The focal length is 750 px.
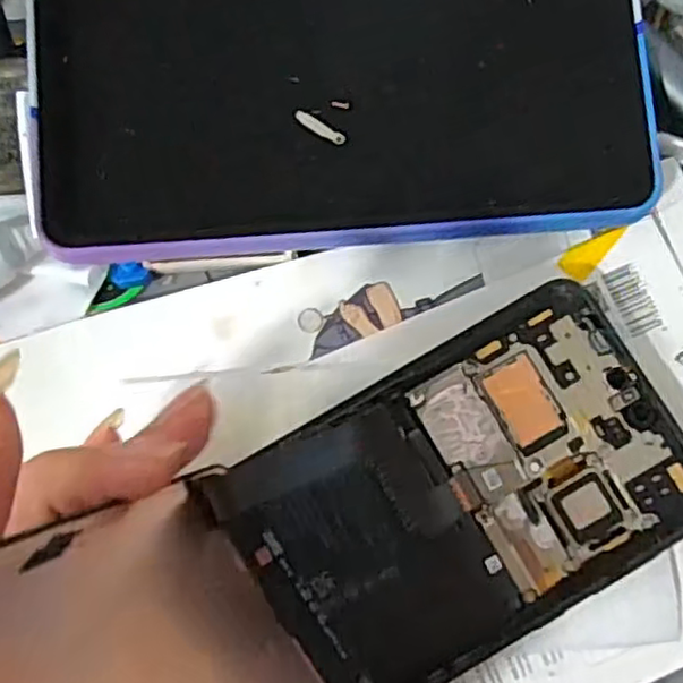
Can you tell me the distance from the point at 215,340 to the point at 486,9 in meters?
0.137

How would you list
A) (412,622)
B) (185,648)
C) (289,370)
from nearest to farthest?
(185,648) < (412,622) < (289,370)

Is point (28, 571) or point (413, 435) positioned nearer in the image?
point (28, 571)

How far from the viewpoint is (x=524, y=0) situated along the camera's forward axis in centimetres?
23.3

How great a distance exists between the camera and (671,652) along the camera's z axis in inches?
8.75

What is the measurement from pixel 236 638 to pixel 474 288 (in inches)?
4.99

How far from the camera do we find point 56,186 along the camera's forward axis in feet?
0.723

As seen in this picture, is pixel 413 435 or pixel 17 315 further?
pixel 17 315

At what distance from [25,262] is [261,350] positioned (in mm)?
81

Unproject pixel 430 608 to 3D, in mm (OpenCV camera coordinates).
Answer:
(25, 73, 216)

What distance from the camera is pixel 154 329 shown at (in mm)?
244

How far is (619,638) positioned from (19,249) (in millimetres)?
214

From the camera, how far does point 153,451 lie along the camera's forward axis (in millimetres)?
163

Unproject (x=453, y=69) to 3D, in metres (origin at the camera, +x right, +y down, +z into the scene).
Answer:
(0.036, -0.086, 0.232)

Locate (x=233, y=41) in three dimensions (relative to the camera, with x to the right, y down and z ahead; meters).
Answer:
(-0.034, -0.096, 0.232)

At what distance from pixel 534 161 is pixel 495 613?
0.432 feet

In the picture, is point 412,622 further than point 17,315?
No

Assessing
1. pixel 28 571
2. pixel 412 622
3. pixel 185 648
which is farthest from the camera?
pixel 412 622

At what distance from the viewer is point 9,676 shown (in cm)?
11.5

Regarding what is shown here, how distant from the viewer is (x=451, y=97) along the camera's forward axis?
0.763ft

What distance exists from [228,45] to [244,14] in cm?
1.1

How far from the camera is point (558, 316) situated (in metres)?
0.223

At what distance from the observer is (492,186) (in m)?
0.230
